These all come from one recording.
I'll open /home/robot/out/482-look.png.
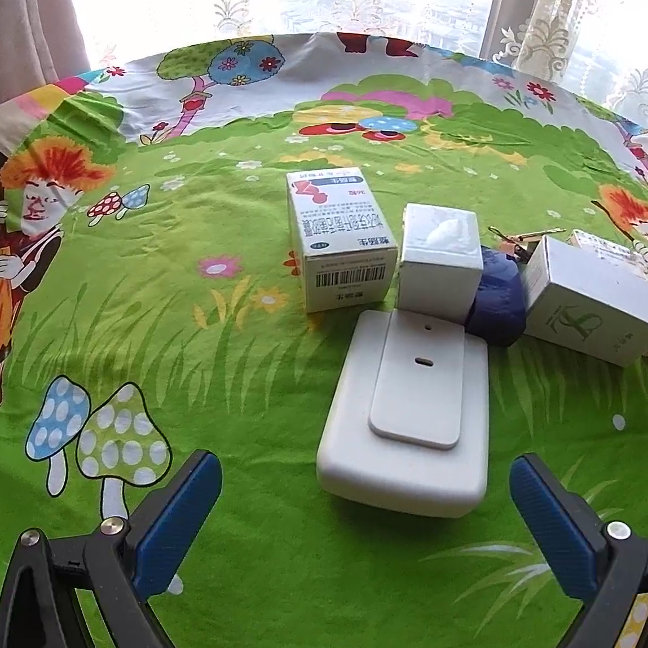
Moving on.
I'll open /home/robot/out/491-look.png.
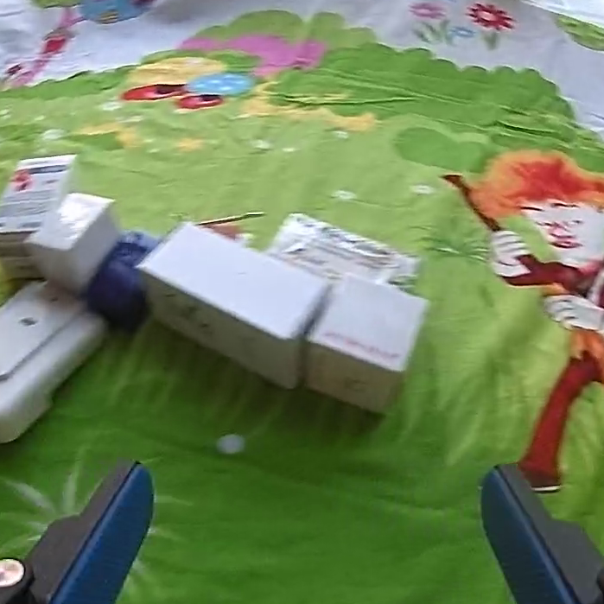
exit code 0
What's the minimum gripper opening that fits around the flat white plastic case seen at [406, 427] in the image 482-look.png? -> Just about 6.0 cm.
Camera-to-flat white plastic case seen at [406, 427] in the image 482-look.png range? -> Somewhere near 11.9 cm.
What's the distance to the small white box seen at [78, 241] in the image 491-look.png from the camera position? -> Looks like 23.8 cm.
